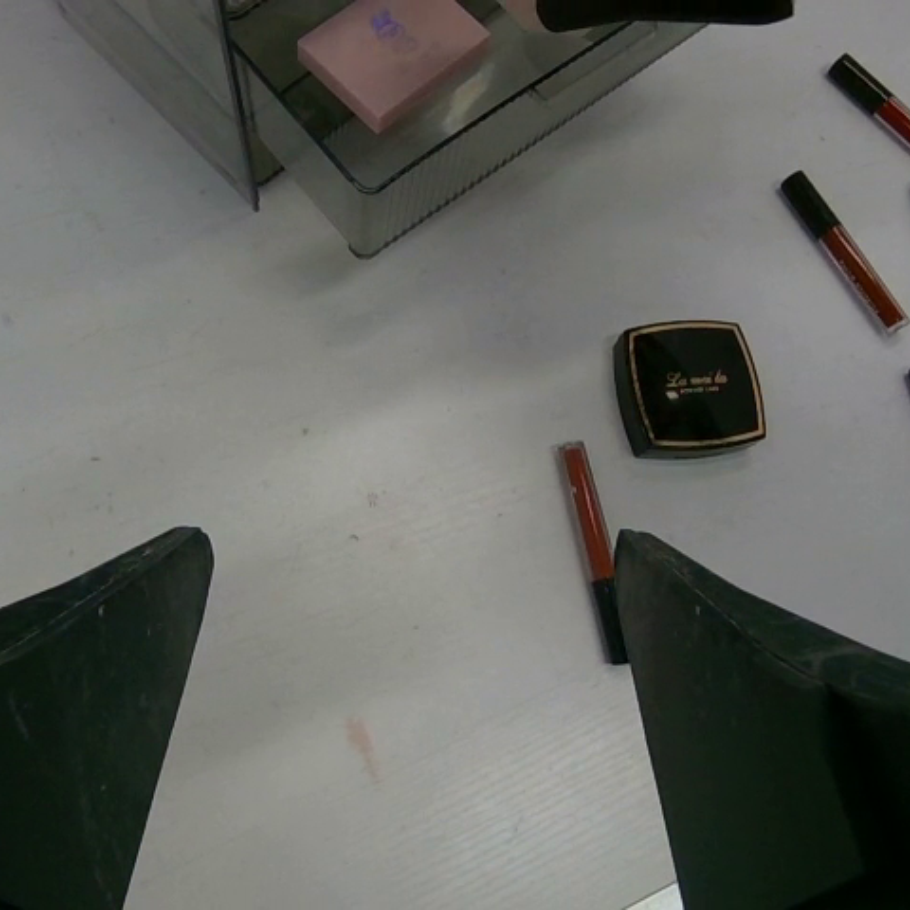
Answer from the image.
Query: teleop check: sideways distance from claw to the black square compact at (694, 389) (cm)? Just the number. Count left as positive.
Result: -13.0
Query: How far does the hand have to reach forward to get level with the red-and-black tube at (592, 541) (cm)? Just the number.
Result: 10.9
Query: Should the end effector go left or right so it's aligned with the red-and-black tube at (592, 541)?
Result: right
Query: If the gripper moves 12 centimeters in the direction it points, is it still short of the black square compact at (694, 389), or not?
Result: yes
